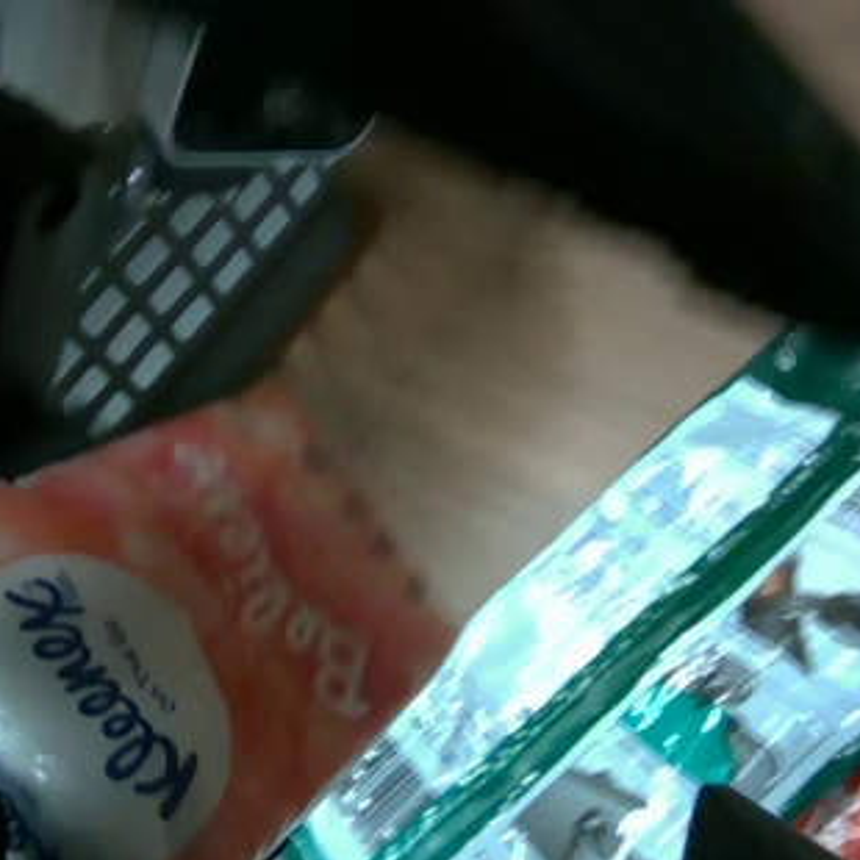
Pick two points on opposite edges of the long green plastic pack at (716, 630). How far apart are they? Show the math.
Real span ≈ 12.8 cm
Edges: (599, 497), (844, 776)
Span in the image = √((844 - 599)² + (776 - 497)²) = 371 px
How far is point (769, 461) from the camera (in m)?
0.31
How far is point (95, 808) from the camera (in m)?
0.09
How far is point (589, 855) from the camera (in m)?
0.27
